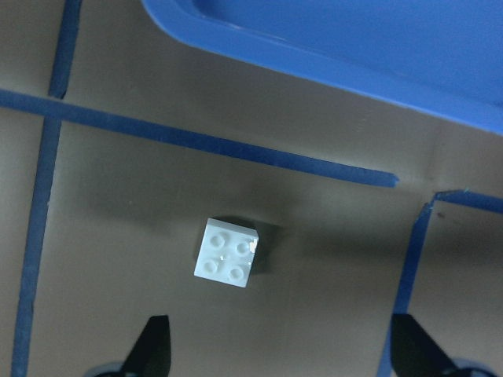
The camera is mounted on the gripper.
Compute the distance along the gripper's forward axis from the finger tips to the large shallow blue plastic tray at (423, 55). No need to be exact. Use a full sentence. Moving straight along its axis, the tool tip reaches the level of the large shallow blue plastic tray after 8 centimetres.
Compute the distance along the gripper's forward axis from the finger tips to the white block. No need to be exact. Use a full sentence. Moving straight along its axis, the tool tip reaches the level of the white block after 6 centimetres.
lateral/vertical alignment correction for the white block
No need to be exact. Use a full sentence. The lateral and vertical move bringing the gripper in line with the white block is 3 centimetres left and 2 centimetres up.
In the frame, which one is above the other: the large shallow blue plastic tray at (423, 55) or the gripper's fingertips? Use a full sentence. In the frame, the large shallow blue plastic tray at (423, 55) is above the gripper's fingertips.
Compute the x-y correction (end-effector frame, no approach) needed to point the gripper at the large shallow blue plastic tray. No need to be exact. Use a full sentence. The horizontal and vertical correction to target the large shallow blue plastic tray is 9 centimetres right and 13 centimetres up.
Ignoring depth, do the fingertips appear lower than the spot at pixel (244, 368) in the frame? No.
